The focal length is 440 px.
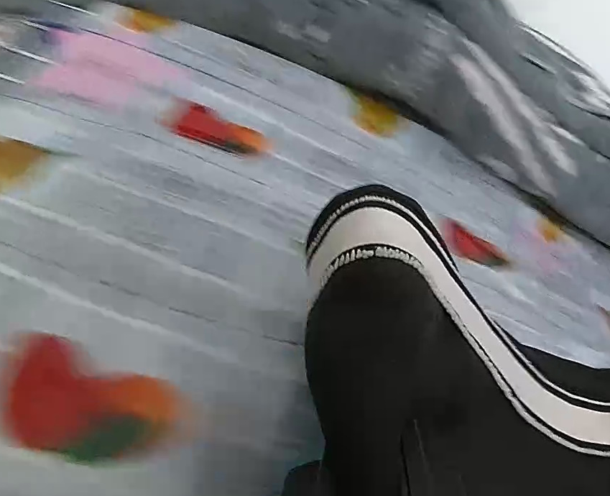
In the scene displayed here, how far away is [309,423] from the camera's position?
18.1 cm

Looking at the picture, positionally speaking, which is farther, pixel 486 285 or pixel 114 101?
pixel 486 285

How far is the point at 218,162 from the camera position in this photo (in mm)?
293

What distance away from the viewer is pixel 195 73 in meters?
0.35

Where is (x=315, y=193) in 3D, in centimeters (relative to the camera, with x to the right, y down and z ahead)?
(0.7, -3.9, 31.7)

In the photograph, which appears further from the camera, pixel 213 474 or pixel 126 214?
pixel 126 214

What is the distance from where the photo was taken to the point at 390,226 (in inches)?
6.23

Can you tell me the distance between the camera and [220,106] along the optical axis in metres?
0.35

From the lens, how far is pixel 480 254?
0.37 meters

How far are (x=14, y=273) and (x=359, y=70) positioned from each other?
349mm

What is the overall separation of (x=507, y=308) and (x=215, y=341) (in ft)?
0.79

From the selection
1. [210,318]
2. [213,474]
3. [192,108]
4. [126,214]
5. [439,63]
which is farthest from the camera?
[439,63]

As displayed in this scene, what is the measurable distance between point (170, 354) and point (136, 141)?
15.9 centimetres

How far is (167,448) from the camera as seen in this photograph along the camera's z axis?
148mm

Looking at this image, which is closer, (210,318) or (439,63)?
(210,318)

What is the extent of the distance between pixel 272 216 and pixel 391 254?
0.14 metres

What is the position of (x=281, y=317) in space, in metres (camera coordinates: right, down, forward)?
(-0.012, 0.034, 0.218)

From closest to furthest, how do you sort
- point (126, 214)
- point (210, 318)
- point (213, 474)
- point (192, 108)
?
point (213, 474), point (210, 318), point (126, 214), point (192, 108)

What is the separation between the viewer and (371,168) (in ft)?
1.23

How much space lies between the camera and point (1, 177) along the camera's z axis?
8.10 inches

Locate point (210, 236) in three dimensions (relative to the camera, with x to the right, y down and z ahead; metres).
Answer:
(-0.052, -0.007, 0.238)

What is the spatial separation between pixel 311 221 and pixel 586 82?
432mm

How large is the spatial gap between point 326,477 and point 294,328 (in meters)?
0.13
